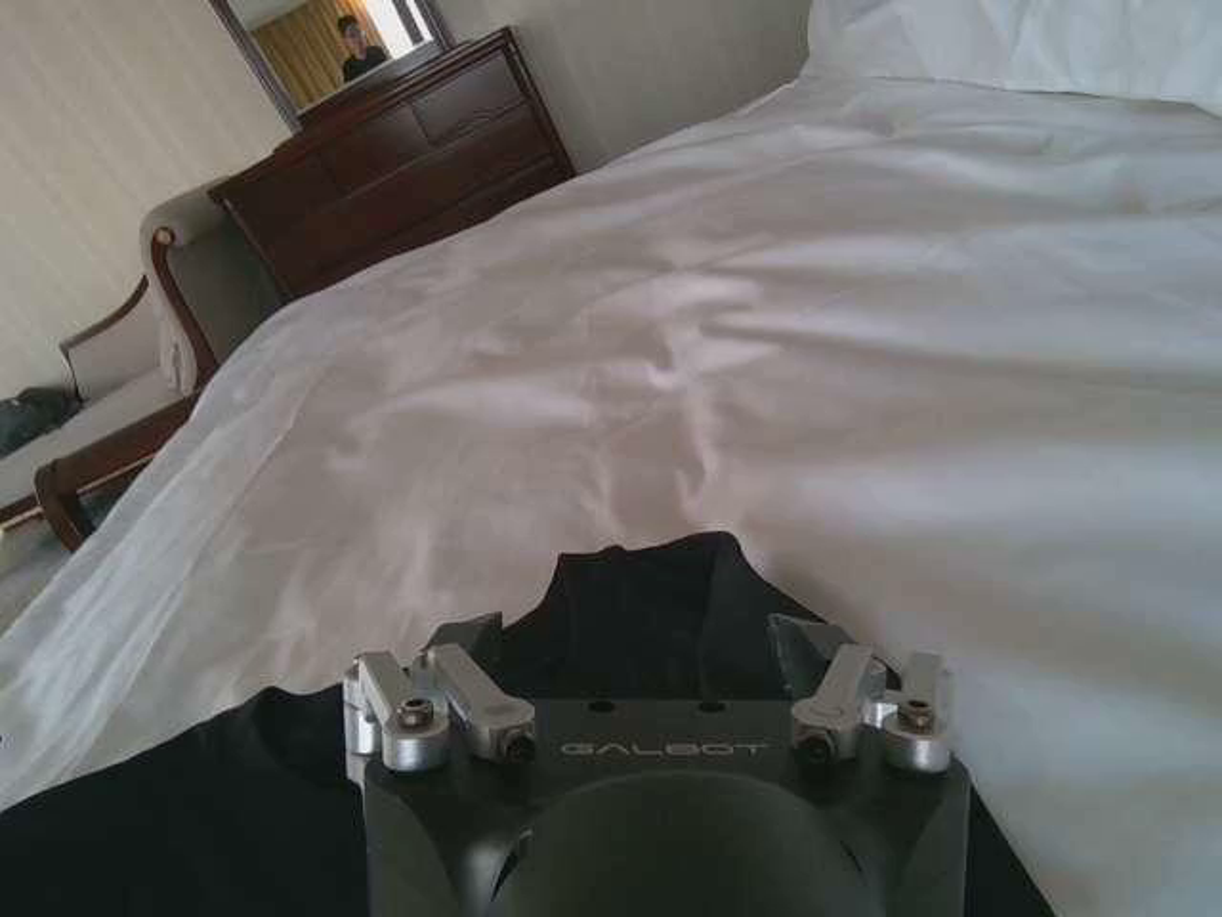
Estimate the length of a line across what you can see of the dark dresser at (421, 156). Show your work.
True size ~ 111.2 cm
Edges: (251, 240), (540, 99)
Apparent size = sqrt((540 - 251)**2 + (240 - 99)**2) = 322 px
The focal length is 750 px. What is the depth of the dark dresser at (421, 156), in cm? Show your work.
Depth = focal length * true size / apparent size = 750 * 111.2 / 322 = 259.0 cm
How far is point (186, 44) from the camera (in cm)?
270.1
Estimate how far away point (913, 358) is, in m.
0.375
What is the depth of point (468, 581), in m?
0.392
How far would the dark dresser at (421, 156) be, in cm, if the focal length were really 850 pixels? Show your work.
Depth = focal length * true size / apparent size = 850 * 111.2 / 322 = 293.5 cm
